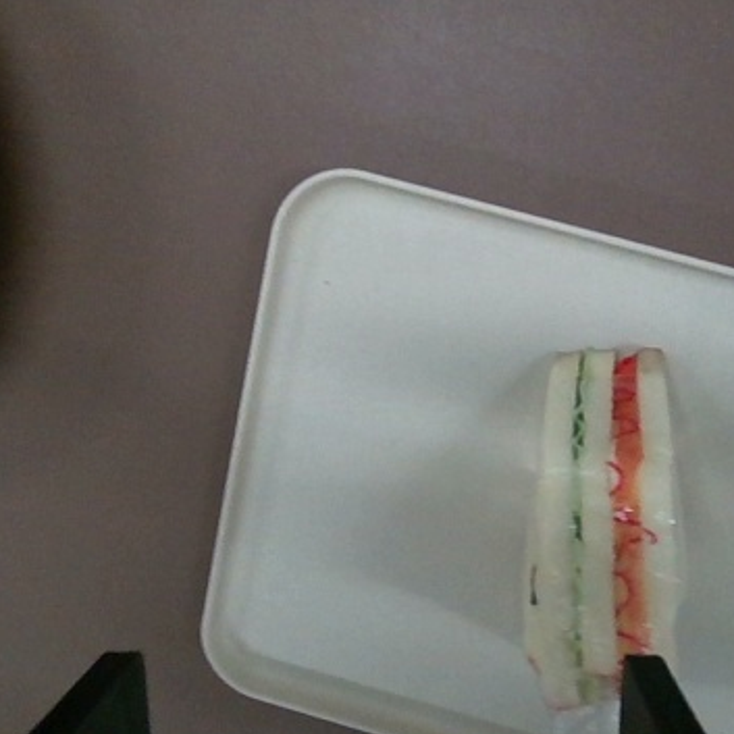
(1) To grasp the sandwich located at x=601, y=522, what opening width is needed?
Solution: approx. 2.4 in
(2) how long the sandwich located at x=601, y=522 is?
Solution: approx. 5.7 in
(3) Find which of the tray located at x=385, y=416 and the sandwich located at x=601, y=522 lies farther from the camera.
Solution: the tray
